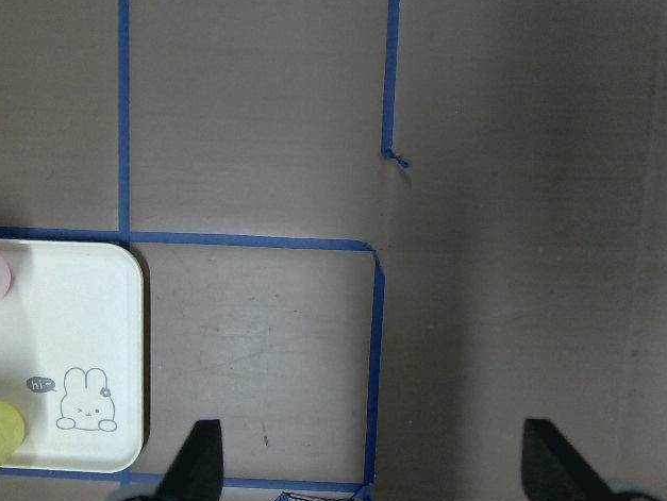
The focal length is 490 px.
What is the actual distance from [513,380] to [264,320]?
245mm

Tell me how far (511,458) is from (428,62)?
38.4cm

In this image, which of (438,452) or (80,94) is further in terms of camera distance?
(438,452)

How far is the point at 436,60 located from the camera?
44.0 centimetres

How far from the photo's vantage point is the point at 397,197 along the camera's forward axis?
45.4cm

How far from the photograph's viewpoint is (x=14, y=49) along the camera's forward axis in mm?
447

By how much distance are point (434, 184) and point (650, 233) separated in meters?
0.206

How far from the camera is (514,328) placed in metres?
0.465

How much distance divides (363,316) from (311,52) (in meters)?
0.245

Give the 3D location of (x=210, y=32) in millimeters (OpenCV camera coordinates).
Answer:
(-110, -195, 442)

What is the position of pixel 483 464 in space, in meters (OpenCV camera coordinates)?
(0.147, 0.209, 0.480)

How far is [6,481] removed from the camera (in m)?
0.491

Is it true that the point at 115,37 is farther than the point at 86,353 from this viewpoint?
No

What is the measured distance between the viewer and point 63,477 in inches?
19.27

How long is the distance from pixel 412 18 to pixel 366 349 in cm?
30.4

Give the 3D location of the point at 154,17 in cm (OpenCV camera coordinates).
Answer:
(-15.9, -20.8, 44.2)

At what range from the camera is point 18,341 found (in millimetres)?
474

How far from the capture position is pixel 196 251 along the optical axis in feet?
1.520

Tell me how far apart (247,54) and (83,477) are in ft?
1.434

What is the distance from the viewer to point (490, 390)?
472 mm
